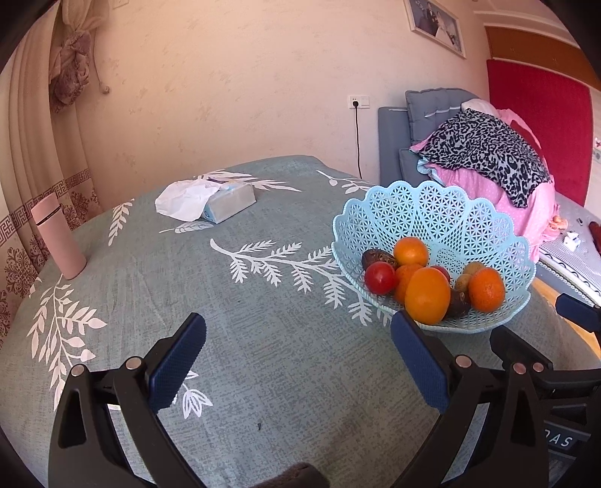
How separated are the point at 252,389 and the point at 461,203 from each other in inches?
12.09

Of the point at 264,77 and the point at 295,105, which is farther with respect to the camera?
the point at 295,105

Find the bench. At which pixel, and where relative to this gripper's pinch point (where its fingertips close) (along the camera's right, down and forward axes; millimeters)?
(263, 338), offset (-29, 44, 58)

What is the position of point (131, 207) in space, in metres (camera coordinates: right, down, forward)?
(-0.393, -0.095, 0.437)

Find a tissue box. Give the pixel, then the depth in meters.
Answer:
[229,201], 0.365 meters

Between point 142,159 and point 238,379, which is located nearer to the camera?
point 238,379

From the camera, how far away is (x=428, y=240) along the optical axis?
0.851ft

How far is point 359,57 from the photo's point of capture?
3.467 ft

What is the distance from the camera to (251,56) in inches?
32.84

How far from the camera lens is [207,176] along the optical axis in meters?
0.52

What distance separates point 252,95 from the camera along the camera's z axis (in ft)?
3.12

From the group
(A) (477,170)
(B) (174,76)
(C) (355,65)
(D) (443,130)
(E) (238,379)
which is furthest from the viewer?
(D) (443,130)

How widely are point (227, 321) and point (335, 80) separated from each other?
140.2 centimetres

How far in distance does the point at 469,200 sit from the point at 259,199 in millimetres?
344

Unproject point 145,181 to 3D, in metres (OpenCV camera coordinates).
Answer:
(-0.727, -0.318, 0.898)

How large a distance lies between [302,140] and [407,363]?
1.28 meters

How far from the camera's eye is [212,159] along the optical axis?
3.337ft

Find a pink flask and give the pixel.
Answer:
(58,240)

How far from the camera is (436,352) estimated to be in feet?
0.23

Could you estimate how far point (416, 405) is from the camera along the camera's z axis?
118 mm
